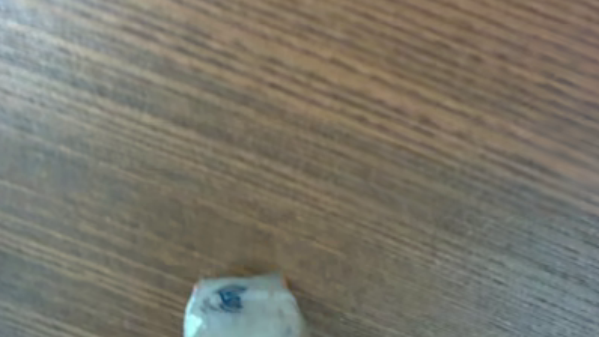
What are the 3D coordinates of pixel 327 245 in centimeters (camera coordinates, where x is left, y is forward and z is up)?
(-0.7, 13.5, -2.1)

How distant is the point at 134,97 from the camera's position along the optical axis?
12.8 cm

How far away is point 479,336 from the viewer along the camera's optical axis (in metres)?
0.14

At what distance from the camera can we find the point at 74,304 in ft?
0.43

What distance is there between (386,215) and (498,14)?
0.06m

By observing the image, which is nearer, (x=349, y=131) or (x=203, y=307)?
(x=203, y=307)

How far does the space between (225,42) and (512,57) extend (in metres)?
0.07

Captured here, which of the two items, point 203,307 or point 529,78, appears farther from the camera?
point 529,78

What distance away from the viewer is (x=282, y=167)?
132 millimetres

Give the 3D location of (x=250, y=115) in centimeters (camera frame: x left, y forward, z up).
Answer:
(1.3, 13.1, 1.4)

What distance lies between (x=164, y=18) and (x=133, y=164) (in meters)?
0.04

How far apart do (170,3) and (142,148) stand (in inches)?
1.52

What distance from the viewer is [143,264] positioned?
0.13 metres

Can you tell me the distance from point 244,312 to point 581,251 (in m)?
0.10

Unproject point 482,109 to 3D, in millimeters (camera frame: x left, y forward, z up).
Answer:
(-47, 135, 15)

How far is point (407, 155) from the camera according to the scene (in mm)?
134

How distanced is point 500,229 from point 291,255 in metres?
0.06

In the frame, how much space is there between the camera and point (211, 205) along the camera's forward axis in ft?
0.43

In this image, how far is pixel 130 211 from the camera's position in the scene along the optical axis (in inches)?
5.12

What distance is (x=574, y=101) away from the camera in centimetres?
13.7
